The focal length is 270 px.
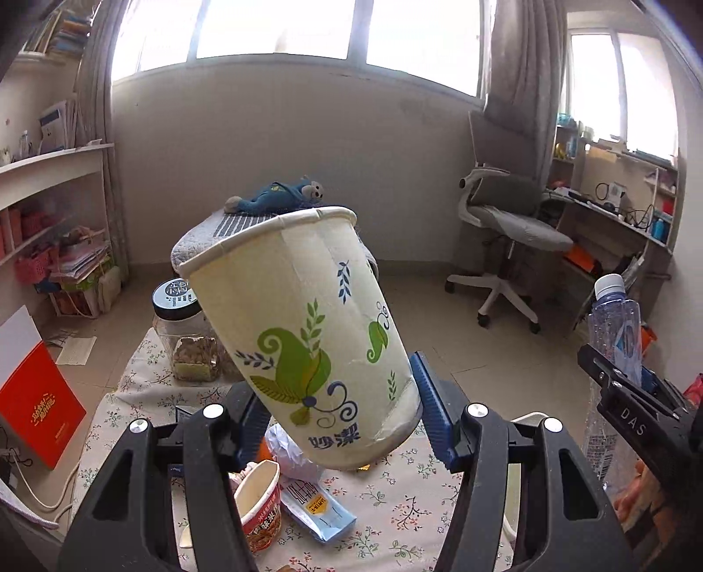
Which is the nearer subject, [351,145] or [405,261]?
[351,145]

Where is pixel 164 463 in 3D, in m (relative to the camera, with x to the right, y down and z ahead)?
(-0.055, 0.052, 0.056)

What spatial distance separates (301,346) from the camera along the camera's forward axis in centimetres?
6.8

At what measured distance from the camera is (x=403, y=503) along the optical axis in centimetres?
27.4

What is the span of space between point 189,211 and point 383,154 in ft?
3.152

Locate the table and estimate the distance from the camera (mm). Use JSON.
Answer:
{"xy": [396, 519], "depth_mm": 251}

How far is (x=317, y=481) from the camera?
0.262 m

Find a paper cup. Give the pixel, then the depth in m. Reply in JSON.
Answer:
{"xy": [303, 335], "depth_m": 0.068}

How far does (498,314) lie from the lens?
124.3cm

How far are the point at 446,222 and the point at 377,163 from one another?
0.525 m

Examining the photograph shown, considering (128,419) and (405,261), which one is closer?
(128,419)

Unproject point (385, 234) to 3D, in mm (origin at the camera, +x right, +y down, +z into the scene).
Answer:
(210, -299, 1394)

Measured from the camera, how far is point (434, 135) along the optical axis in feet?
3.816

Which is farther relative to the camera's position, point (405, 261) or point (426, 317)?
point (405, 261)

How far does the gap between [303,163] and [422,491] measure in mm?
1229

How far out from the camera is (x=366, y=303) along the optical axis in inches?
3.20

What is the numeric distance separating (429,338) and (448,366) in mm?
159

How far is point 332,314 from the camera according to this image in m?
0.072

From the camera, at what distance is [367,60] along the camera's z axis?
93.9 cm

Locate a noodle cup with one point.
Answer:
(259, 511)

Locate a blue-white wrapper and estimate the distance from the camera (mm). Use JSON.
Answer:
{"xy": [317, 511], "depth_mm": 240}

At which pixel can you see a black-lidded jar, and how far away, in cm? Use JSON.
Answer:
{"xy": [185, 335], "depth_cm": 35.7}
